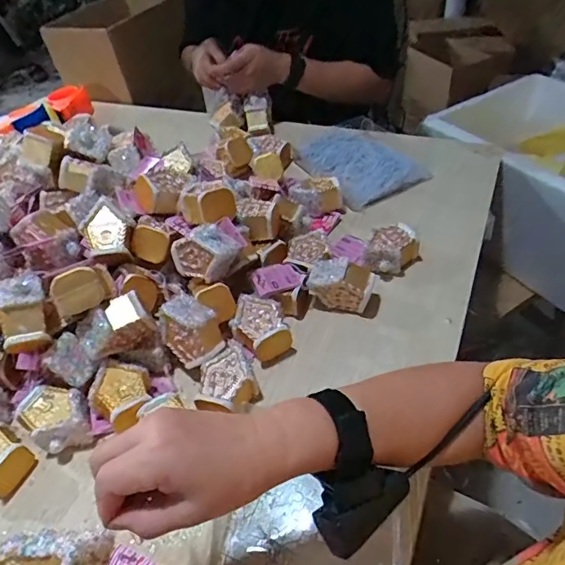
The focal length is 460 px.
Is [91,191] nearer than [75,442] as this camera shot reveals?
No

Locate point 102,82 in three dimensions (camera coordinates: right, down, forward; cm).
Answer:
(-46.8, -52.1, 120.9)

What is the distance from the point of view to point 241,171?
86.8cm

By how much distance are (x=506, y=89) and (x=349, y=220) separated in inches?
28.11

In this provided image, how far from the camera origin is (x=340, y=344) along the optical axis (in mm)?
620

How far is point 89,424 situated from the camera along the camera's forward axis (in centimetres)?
53.1

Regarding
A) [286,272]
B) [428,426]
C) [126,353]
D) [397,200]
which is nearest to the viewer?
[428,426]

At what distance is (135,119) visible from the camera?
1.07 m

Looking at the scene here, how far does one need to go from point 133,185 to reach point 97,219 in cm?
10.1

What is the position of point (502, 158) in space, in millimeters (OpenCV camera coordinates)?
(405, -228, 855)

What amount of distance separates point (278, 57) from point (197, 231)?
0.55 m

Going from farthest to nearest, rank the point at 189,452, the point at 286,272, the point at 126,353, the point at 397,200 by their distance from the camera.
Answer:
the point at 397,200, the point at 286,272, the point at 126,353, the point at 189,452

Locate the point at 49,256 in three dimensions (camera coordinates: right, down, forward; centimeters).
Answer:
(-30.2, -3.3, 60.1)

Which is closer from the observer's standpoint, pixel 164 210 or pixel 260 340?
pixel 260 340

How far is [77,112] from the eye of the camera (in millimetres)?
1095

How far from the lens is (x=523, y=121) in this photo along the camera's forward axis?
1240 mm

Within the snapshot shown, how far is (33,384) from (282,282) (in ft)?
1.14

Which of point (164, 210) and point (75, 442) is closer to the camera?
point (75, 442)

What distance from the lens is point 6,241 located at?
608 mm

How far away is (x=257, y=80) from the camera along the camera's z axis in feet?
3.34

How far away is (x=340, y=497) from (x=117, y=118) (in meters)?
1.05

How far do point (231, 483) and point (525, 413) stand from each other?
0.681ft

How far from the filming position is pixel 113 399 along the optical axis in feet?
1.70
